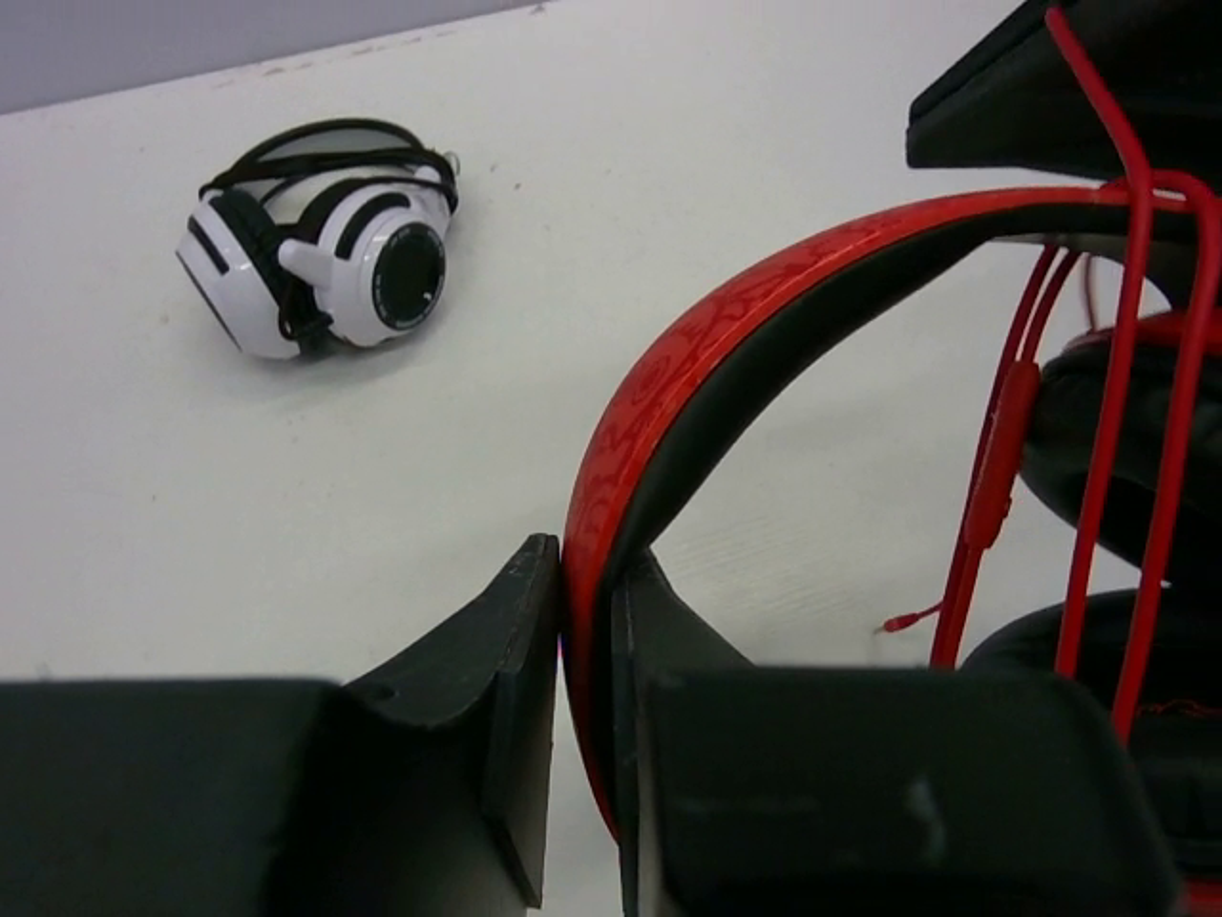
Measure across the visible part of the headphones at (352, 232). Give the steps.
Physical size ≈ 16.1 cm
Edges: (179, 257), (449, 219)
Size in pixels = √((449 − 179)² + (257 − 219)²) = 273 px
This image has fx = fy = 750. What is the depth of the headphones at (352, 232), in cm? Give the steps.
Distance from the camera = focal length × physical size / size in pixels = 750 × 16.1 / 273 = 44.2 cm
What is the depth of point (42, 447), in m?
0.444
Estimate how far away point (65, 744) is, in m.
0.033
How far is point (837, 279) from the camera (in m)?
0.113
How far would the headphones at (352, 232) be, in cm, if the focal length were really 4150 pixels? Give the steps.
Distance from the camera = focal length × physical size / size in pixels = 4150 × 16.1 / 273 = 244.7 cm
